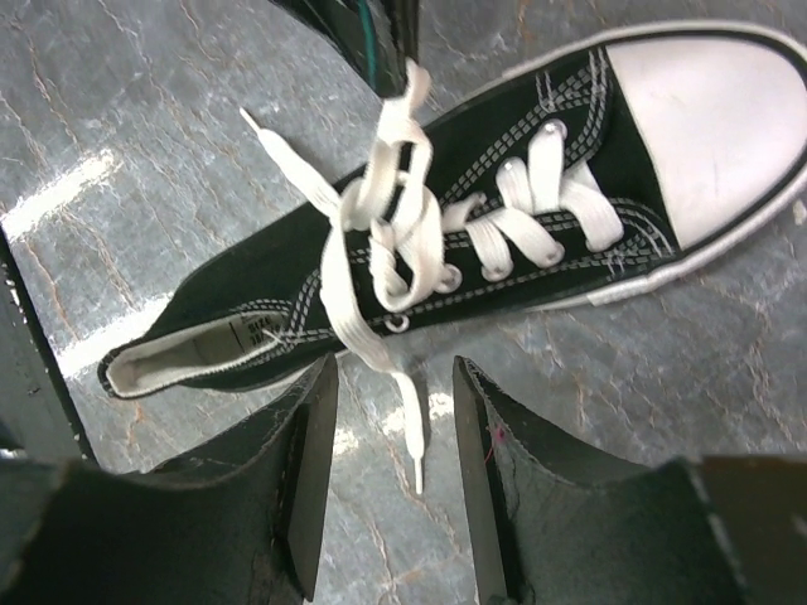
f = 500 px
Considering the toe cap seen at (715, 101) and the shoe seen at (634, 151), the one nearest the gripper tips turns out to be the shoe.
